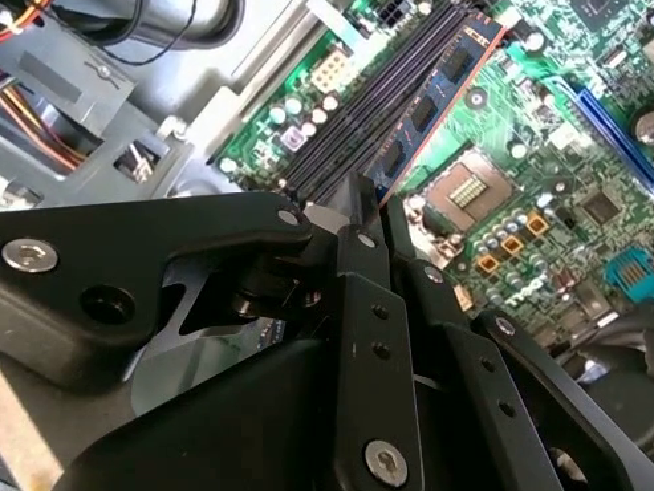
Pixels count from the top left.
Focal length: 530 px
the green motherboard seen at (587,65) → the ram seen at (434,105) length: 15.9 cm
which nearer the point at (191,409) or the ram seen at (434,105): The point at (191,409)
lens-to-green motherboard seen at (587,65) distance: 26.0 cm
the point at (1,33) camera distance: 21.2 cm
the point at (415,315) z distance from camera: 11.1 cm
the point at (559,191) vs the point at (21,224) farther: The point at (559,191)
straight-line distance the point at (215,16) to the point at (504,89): 15.4 cm
